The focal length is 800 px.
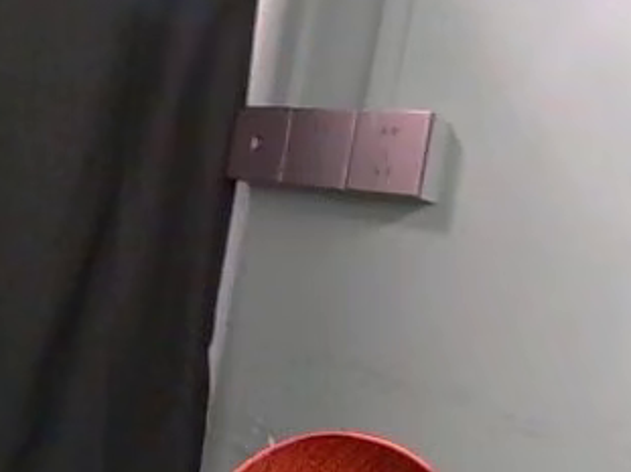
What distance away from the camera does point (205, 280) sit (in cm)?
94.7

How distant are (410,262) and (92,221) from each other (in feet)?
1.168

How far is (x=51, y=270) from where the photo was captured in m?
0.868

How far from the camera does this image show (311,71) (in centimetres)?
93.6

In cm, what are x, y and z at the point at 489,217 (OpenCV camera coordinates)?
(16.9, -1.8, 78.7)

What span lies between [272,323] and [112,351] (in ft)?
0.619

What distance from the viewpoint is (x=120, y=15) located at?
88.2 cm

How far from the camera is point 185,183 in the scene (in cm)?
93.2

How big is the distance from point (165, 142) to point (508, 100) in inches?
15.17

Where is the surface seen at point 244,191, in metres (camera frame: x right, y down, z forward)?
(-0.087, -0.054, 0.965)

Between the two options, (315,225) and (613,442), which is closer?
(613,442)

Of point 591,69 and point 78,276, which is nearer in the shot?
point 591,69

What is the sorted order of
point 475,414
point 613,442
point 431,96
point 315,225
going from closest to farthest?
1. point 613,442
2. point 475,414
3. point 431,96
4. point 315,225

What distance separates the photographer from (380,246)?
85.5cm

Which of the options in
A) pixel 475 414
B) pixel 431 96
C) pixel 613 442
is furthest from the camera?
pixel 431 96

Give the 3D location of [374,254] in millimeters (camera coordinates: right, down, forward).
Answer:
(62, 20, 858)

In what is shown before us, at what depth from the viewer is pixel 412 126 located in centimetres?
79.8

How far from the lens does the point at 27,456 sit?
34.61 inches

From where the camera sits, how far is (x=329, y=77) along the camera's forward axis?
3.014ft

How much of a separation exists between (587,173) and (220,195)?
16.47 inches

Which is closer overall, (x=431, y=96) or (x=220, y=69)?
(x=431, y=96)

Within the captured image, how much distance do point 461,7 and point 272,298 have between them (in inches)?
15.02

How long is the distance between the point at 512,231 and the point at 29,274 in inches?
19.99
